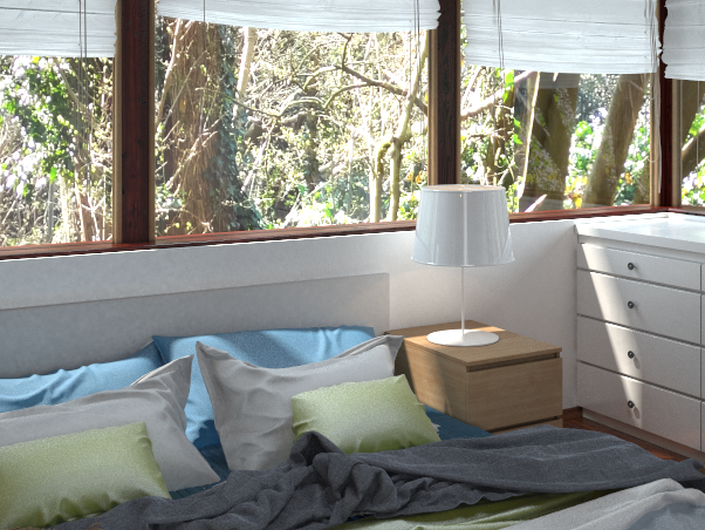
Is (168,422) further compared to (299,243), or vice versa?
(299,243)

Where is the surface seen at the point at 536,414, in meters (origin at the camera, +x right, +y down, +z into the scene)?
(0.68, 0.54, 3.85)

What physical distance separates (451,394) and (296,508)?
48.1 inches

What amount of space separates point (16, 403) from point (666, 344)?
8.15 feet

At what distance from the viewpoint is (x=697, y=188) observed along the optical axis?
4890 millimetres

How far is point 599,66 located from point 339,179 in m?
1.46

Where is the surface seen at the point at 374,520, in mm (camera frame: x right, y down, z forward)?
(60, 639, 2731)

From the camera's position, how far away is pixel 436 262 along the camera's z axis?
12.6 ft

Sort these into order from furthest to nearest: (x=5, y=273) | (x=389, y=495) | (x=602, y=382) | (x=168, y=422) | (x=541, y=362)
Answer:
(x=602, y=382)
(x=541, y=362)
(x=5, y=273)
(x=168, y=422)
(x=389, y=495)

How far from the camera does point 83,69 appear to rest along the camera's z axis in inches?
144

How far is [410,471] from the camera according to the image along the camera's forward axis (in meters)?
2.78

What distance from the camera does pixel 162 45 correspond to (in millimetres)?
3787

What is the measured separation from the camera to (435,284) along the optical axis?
4.33 m

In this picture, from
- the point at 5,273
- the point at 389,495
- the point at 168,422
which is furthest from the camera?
the point at 5,273

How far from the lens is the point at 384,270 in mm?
4201

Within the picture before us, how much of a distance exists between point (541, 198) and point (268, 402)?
1.93 meters

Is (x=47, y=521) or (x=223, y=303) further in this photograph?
(x=223, y=303)

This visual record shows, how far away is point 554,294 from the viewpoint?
4636 millimetres

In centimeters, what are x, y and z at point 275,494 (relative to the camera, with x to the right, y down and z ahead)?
(-19, 56, 268)

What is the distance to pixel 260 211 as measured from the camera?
4.06m

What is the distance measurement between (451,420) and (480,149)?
1328mm

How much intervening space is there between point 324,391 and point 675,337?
1610 mm

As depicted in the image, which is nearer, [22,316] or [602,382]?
[22,316]
